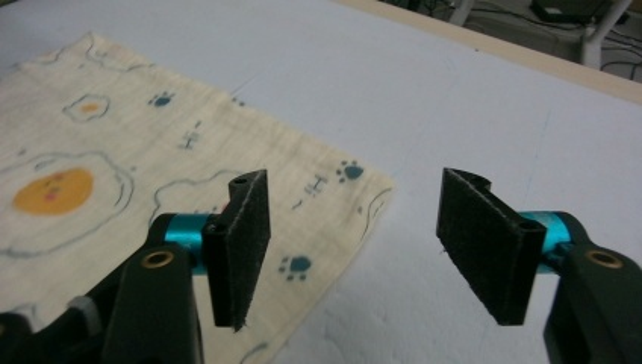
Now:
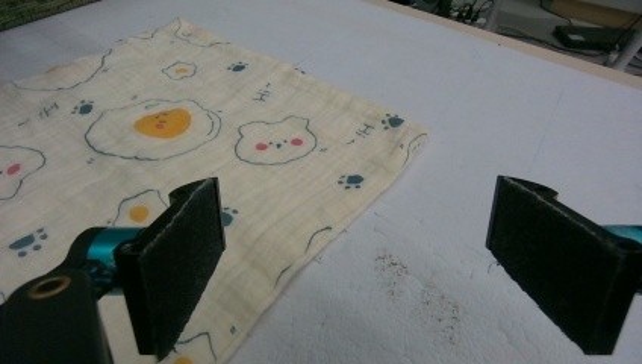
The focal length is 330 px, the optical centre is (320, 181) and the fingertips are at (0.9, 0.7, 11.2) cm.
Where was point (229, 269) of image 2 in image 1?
out of view
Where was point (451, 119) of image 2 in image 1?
[422, 161]
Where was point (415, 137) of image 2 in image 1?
[377, 194]
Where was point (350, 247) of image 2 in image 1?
out of view
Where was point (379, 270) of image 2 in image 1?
out of view
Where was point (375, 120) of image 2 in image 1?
[328, 170]
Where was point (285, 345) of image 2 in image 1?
out of view
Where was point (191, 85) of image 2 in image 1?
[100, 130]
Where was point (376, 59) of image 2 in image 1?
[332, 79]
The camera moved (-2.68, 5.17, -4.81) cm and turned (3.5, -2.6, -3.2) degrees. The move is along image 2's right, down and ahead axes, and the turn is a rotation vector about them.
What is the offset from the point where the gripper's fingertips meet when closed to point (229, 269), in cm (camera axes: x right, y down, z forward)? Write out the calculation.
Match in image 1: out of view, so can't triangulate
Estimated depth: about 16.6 cm
Right of the camera = (x - centre x) * depth / focal length = (229 - 320) * 16.6 / 330 = -4.6 cm
Down from the camera = (y - centre y) * depth / focal length = (269 - 181) * 16.6 / 330 = 4.4 cm
Offset = (right, down, depth) - fingertips = (-4.6, 4.4, 16.6) - (0.9, 0.7, 11.2) = (-5.5, 3.7, 5.4) cm
Between the fingers? no
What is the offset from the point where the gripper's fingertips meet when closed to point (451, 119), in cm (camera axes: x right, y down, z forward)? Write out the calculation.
Match in image 1: (422, 161)
Lens distortion: small
Corrected for the turn = (422, 161) rotated by (-3.5, 2.6, 3.2) degrees = (439, 187)
Disparity in y = 187 - 119 = 68 px
Pixels from centre = 187 - 181 = 6 px
Depth = (focal length * move down - pixels from centre * move ahead) / disparity = (330 * 5.17 - 6 * (-4.81)) / 68 = (1706.1 - (-28.86)) / 68 = 1734.96 / 68 = 25.5 cm
Right of the camera = (x - centre x) * depth / focal length = (451 - 320) * 25.5 / 330 = 10.1 cm
Down from the camera = (y - centre y) * depth / focal length = (119 - 181) * 25.5 / 330 = -4.8 cm
Offset = (right, down, depth) - fingertips = (10.1, -4.8, 25.5) - (0.9, 0.7, 11.2) = (9.2, -5.5, 14.3) cm
Between the fingers? no
